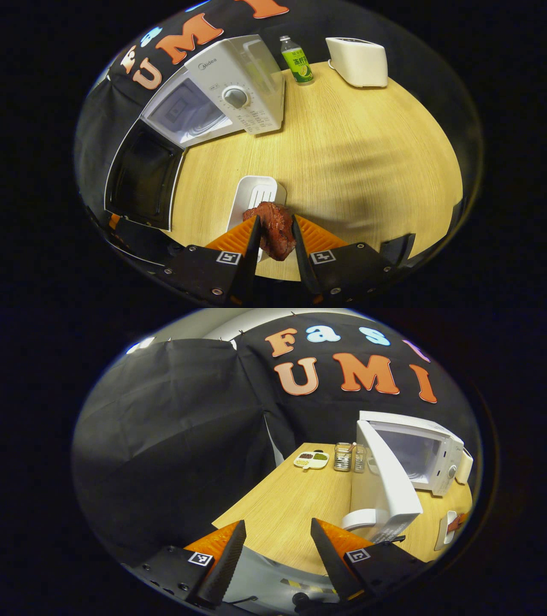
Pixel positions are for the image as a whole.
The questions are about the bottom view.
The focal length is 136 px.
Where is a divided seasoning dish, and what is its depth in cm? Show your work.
Location: (311, 460)
Endpoints: (294, 460), (328, 460)
Size in pixels = 328 - 294 = 34 px
Actual size ≈ 16.0 cm
Depth = focal length · actual size / size in pixels = 136 · 16.0 / 34 = 64.0 cm
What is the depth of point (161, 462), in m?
0.488
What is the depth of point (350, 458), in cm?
48.9
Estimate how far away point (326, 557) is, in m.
0.078
